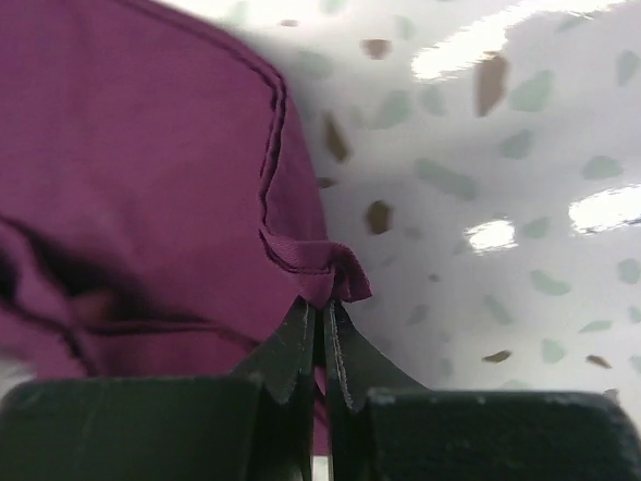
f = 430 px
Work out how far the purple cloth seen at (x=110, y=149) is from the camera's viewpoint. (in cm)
Maybe 27.2 centimetres.
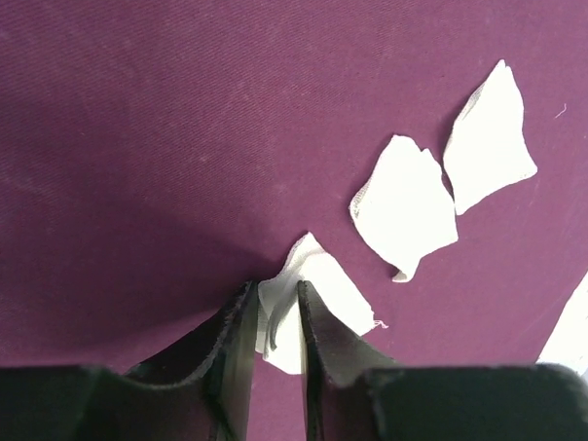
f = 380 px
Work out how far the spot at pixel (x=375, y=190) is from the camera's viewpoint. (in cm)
Maybe 15.2 centimetres.
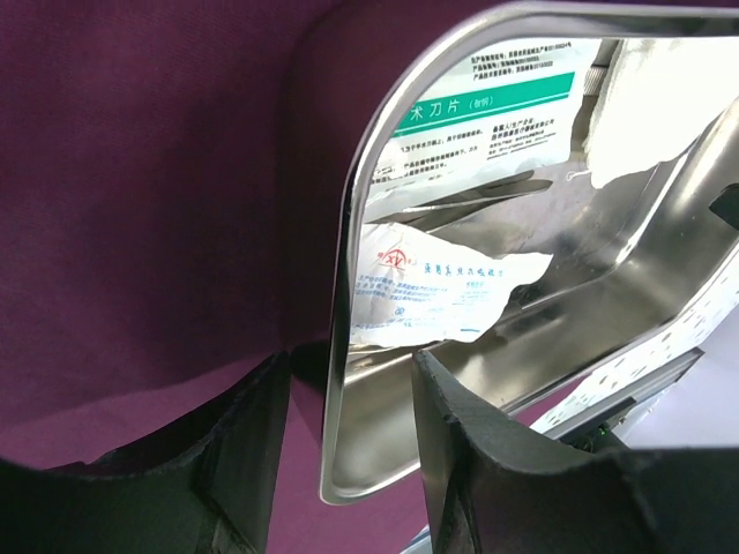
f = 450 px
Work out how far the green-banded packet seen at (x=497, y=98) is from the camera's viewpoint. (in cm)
Maybe 11.5 centimetres.
